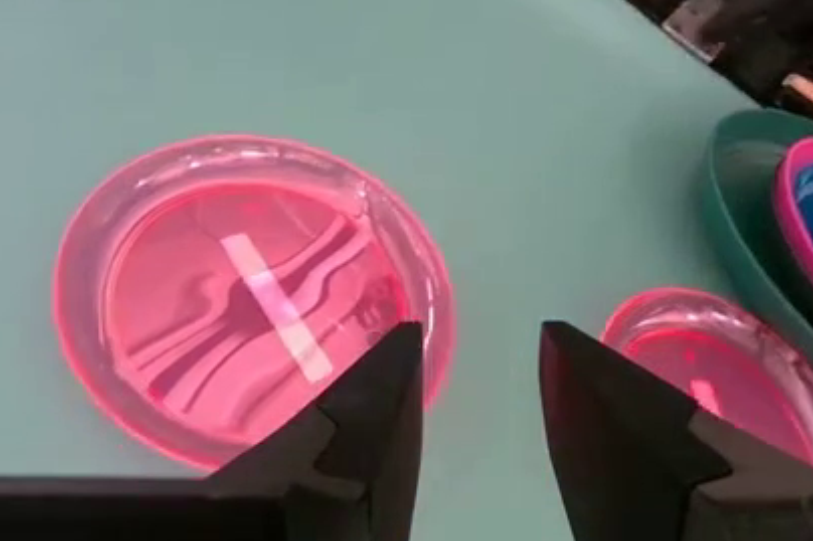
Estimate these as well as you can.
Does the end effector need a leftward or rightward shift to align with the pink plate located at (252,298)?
left

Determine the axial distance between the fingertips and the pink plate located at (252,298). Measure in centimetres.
13.9 cm from the fingertips.

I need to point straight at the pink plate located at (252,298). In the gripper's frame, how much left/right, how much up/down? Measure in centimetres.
Go 7.7 cm to the left and 5.8 cm down.

